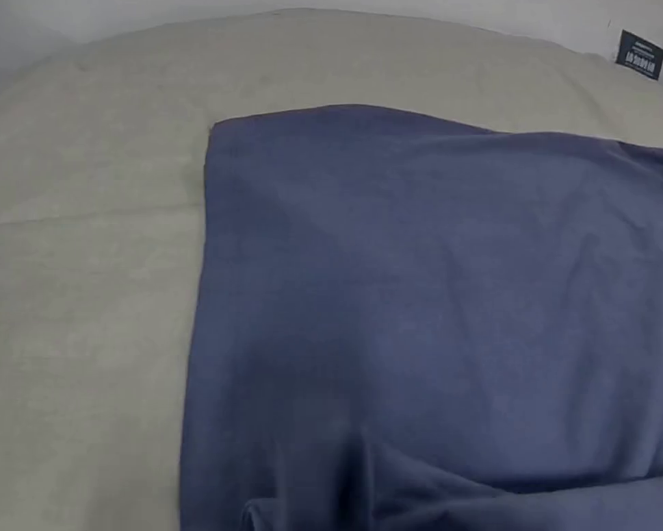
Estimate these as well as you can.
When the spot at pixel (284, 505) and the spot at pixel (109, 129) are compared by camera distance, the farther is the spot at pixel (109, 129).
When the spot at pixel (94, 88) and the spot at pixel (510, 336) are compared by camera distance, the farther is the spot at pixel (94, 88).
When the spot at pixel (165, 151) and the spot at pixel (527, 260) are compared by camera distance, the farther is the spot at pixel (165, 151).
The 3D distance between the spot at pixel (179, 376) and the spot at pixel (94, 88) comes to 44.7 cm.
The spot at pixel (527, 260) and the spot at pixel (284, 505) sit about 16.8 cm from each other.
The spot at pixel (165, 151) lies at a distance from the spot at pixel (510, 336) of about 24.7 cm.
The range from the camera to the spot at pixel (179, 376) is 13.9 cm.
